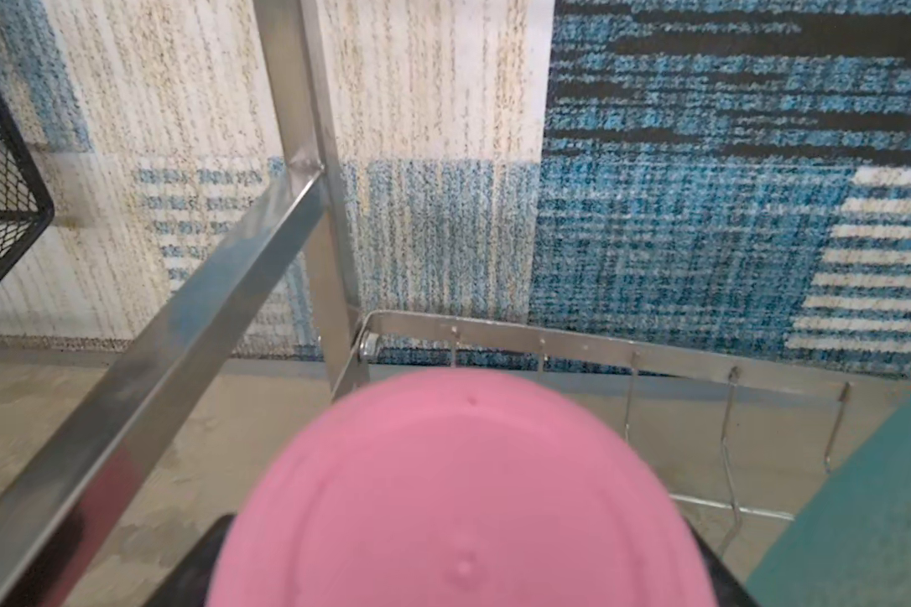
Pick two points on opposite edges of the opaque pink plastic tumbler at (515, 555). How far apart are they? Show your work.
Real span ≈ 5.7 cm
Edge pixels: (221, 555), (699, 555)
Span in pixels = 699 − 221 = 478 px
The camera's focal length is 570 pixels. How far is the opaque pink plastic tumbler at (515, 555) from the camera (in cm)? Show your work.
Distance = focal length × real span / span in pixels = 570 × 5.7 / 478 = 6.8 cm
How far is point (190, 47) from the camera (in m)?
0.244
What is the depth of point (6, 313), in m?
0.325
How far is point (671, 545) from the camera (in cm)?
6.9
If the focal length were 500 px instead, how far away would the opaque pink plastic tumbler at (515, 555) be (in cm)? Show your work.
Distance = focal length × real span / span in pixels = 500 × 5.7 / 478 = 6.0 cm
